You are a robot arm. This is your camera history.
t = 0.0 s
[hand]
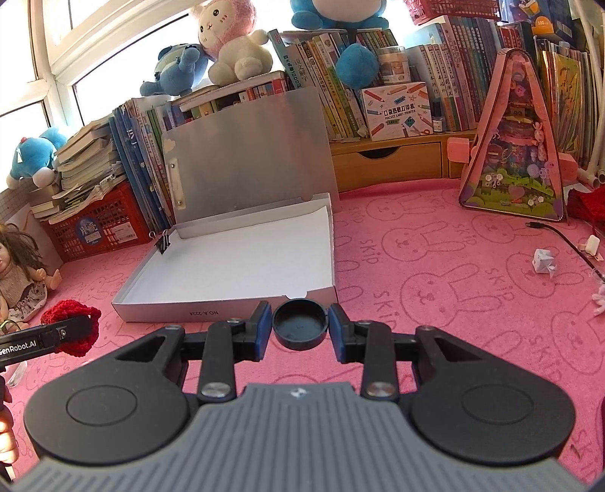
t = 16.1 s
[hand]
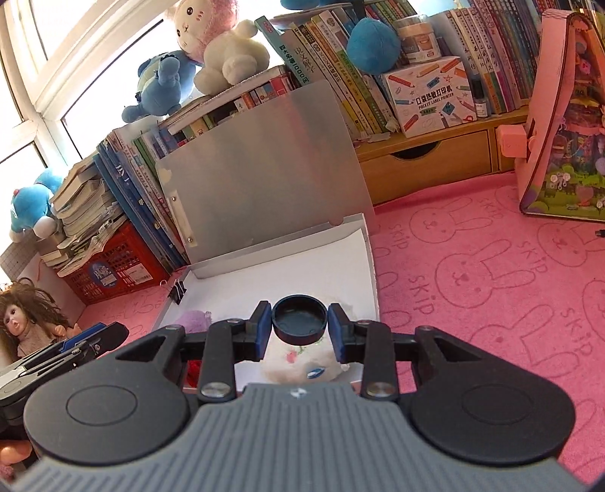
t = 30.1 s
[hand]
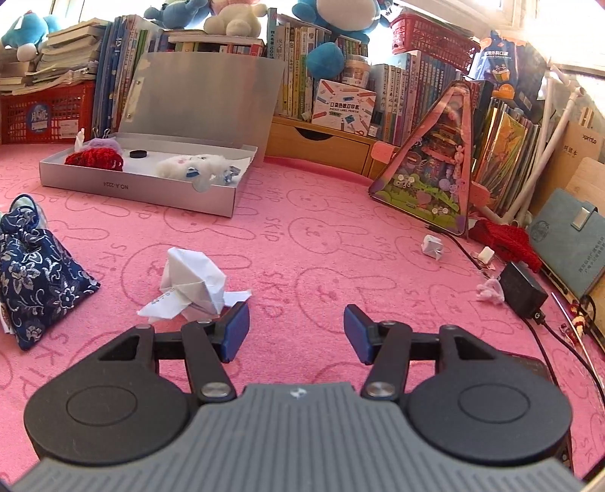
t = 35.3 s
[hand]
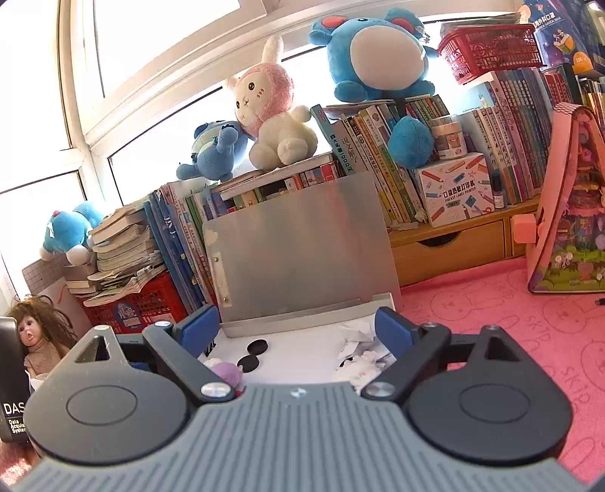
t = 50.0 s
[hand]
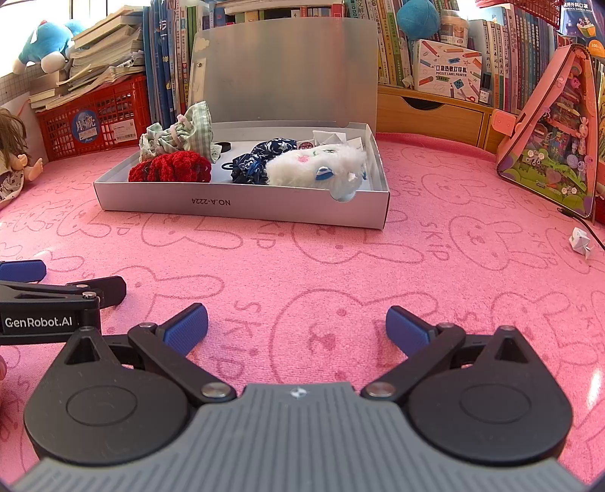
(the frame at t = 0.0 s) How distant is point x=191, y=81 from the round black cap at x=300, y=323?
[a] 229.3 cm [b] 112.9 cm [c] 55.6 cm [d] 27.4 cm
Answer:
c
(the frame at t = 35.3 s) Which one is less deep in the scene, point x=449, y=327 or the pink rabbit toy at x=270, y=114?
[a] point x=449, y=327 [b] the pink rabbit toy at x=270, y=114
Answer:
a
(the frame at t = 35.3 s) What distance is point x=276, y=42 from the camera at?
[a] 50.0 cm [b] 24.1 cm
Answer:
a
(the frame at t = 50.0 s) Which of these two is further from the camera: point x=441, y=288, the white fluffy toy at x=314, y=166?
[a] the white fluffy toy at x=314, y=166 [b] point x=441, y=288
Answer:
a
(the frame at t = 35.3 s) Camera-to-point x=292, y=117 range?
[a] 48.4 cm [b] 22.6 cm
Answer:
a
